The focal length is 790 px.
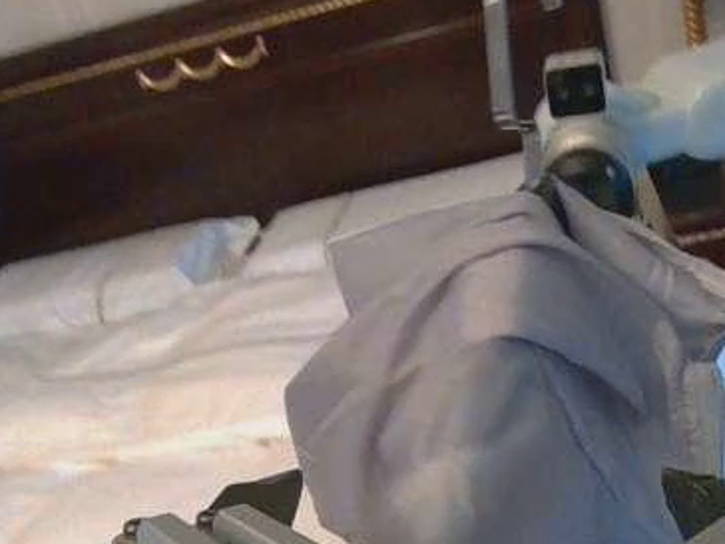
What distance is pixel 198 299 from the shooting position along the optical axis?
1485mm

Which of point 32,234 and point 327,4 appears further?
point 32,234

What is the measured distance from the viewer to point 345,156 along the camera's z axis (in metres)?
2.01

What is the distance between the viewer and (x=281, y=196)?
2.08m

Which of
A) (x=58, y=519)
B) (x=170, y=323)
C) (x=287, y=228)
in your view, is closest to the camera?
(x=58, y=519)

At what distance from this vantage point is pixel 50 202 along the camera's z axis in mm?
2232

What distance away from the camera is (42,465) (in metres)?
1.16

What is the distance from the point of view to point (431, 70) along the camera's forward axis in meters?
1.89

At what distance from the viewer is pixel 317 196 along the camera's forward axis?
206.3 cm

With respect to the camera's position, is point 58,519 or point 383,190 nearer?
point 58,519

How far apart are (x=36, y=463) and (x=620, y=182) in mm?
966

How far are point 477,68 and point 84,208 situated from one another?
1122mm

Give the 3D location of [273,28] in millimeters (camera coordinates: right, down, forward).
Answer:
(-206, -577, 1922)

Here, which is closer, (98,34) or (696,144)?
(696,144)

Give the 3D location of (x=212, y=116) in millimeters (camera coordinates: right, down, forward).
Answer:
(-373, -389, 2041)

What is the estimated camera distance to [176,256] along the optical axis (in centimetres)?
189.2

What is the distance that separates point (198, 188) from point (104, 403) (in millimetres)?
1012

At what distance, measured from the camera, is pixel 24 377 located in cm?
141.3

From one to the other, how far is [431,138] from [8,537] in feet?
4.27

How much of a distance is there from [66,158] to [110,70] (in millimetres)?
281

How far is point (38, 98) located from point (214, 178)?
1.596 ft

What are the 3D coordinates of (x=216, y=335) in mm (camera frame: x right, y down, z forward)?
(-230, 103, 1277)

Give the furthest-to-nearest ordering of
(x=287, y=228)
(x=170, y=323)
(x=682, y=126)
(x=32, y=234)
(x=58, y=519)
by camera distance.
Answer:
1. (x=32, y=234)
2. (x=287, y=228)
3. (x=170, y=323)
4. (x=58, y=519)
5. (x=682, y=126)
